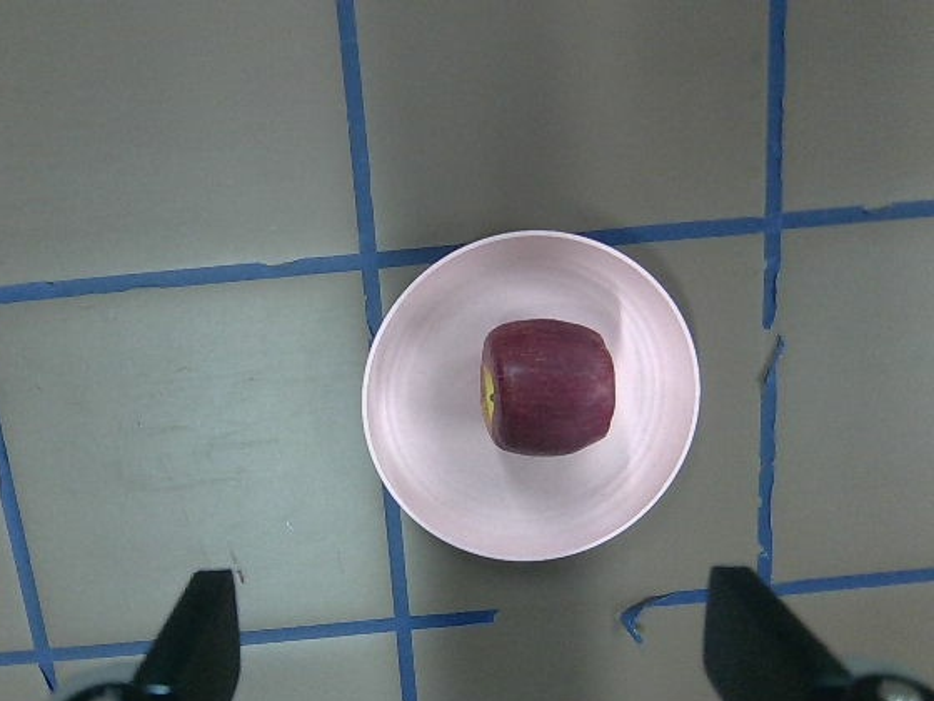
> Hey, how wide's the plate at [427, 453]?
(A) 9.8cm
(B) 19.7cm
B
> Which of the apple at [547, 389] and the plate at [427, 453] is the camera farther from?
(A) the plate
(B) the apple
A
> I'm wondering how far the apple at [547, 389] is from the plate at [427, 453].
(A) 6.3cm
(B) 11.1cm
B
